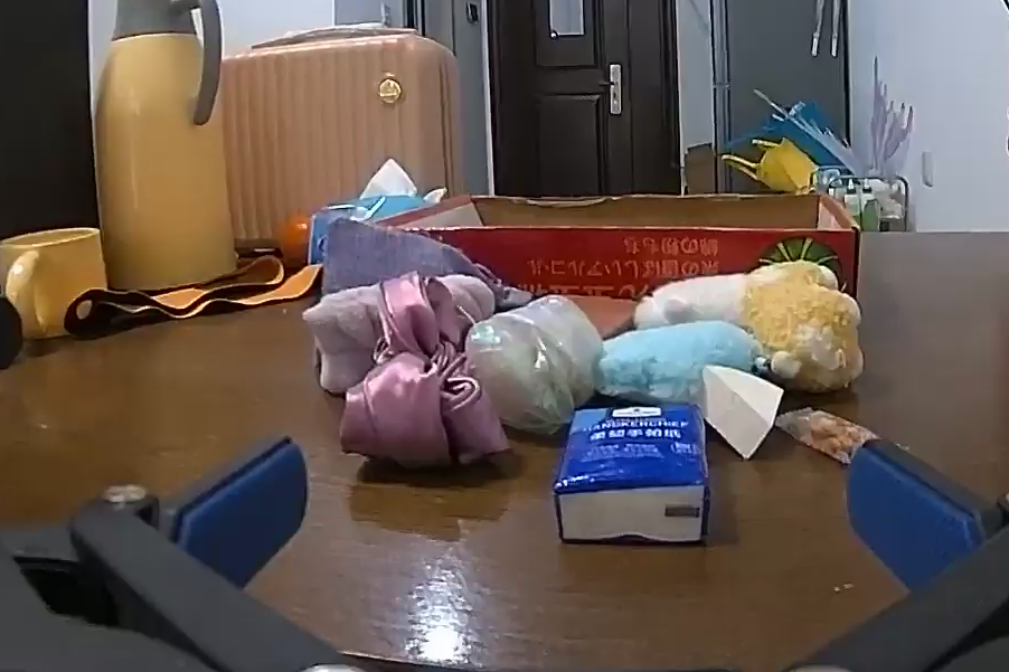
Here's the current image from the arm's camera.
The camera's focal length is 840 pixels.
With the camera as the reference point, is the blue tissue pack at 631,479 closer or farther than the orange-rimmed cardboard box at 624,246? Return JSON.
Answer: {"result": "closer"}
Does the blue tissue pack need to move down or up in the image so that it reaches the orange-rimmed cardboard box at 624,246? Return JSON.
Answer: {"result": "up"}
Please say which way the pink suitcase at 320,105 must be moved horizontally for it to be centred in this photo. Return JSON.
Answer: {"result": "right"}
Is the blue tissue pack too wide for the robot's fingers, which open to 0.8in? Return JSON.
Answer: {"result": true}
Taking the pink suitcase at 320,105 as the fixed target, in which direction, right or left, must the orange-rimmed cardboard box at 624,246 travel within the frame? Return JSON.
Answer: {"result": "left"}
The blue tissue pack is fixed in place; which horizontal direction should the pink suitcase at 320,105 be shifted to reach it? Return JSON.
Answer: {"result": "right"}
The pink suitcase at 320,105 is the goal: which vertical direction on screen gets the orange-rimmed cardboard box at 624,246 there? Return JSON.
Answer: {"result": "up"}
